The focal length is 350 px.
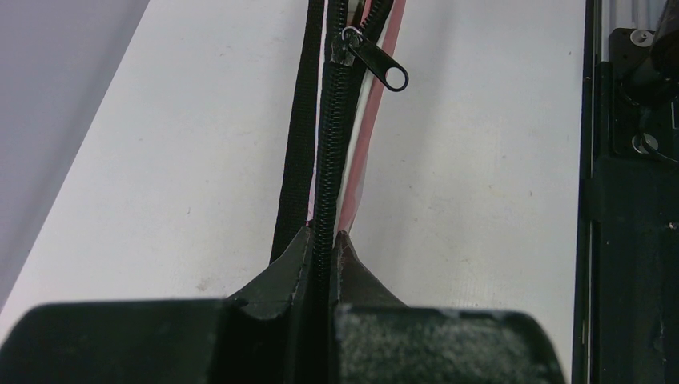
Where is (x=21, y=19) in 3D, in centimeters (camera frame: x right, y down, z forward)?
(-39.7, -22.2, 43.1)

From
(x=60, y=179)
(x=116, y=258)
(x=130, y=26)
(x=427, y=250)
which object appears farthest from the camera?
(x=130, y=26)

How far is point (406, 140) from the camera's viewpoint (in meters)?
0.47

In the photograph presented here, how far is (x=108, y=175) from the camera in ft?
1.65

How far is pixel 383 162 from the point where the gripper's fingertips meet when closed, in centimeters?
33.3

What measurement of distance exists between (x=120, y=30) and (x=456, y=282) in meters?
0.65

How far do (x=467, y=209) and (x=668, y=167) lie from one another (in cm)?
25.6

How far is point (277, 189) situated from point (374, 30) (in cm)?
36.1

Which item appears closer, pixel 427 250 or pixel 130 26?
pixel 427 250

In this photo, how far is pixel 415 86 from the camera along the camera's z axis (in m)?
0.50

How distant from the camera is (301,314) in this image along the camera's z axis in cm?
7.7

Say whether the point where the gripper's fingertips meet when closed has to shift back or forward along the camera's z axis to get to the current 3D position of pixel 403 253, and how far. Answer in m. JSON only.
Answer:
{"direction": "forward", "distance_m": 0.282}

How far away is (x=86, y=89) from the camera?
21.11 inches

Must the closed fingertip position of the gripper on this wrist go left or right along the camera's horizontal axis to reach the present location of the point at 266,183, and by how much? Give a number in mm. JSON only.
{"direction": "left", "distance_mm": 93}

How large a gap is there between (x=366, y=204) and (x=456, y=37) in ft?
0.96

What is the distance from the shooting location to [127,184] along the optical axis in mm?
494

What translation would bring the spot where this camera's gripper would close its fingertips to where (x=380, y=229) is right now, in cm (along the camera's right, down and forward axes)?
(6.0, 2.5, 29.3)

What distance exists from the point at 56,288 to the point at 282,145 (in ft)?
1.17

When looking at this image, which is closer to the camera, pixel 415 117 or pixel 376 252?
pixel 376 252

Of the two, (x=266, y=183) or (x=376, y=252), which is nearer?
(x=376, y=252)

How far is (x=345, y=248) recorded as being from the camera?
0.12 metres

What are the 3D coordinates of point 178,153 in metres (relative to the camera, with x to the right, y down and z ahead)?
(-0.231, -0.063, 0.502)

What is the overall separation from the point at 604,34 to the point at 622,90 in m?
0.10

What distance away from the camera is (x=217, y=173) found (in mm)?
487

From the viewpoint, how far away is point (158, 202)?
48.1 cm

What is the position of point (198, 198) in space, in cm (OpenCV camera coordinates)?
(-19.3, 0.3, 47.9)

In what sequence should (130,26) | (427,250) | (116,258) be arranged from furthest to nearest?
(130,26)
(116,258)
(427,250)
